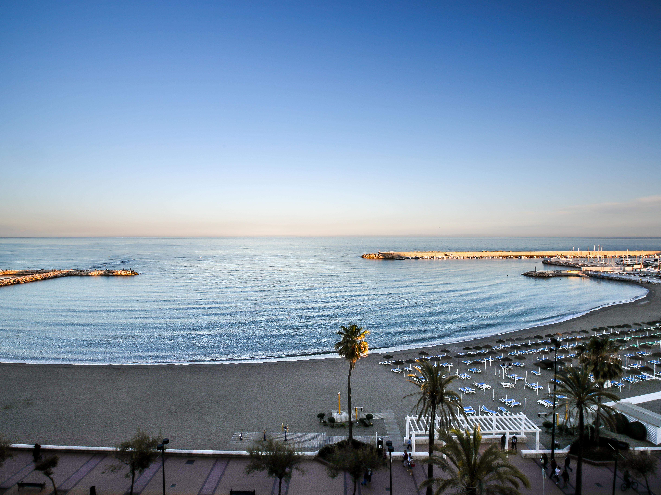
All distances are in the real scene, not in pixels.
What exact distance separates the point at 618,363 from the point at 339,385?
19670 mm

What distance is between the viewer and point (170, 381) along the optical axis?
3289cm

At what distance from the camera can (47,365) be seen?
1457 inches

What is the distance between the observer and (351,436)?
2080 cm

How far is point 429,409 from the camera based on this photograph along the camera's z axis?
1972 centimetres

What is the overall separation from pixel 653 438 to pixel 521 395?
929cm

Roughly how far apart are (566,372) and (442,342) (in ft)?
96.4

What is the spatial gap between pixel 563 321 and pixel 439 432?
52182 millimetres

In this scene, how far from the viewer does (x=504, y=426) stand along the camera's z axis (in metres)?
21.7

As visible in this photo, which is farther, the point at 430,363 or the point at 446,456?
the point at 430,363

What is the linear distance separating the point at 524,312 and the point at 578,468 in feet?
177

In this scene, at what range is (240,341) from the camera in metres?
48.5

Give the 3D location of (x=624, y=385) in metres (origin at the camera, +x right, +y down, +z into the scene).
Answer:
(24.19, 11.43, 30.00)

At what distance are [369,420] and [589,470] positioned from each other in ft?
40.1

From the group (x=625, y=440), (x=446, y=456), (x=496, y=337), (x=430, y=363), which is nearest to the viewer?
(x=446, y=456)

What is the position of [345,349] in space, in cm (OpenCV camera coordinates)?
(87, 602, 2137)

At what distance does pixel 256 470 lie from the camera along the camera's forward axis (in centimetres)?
1695

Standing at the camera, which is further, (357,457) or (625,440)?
(625,440)

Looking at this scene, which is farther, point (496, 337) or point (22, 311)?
point (22, 311)

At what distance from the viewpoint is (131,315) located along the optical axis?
2520 inches

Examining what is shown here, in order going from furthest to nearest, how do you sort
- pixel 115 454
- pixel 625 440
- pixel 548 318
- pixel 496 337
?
pixel 548 318 → pixel 496 337 → pixel 625 440 → pixel 115 454

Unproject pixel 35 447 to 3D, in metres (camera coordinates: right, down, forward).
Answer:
(-15.55, 10.63, 19.38)

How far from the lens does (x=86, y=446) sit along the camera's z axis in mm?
22106
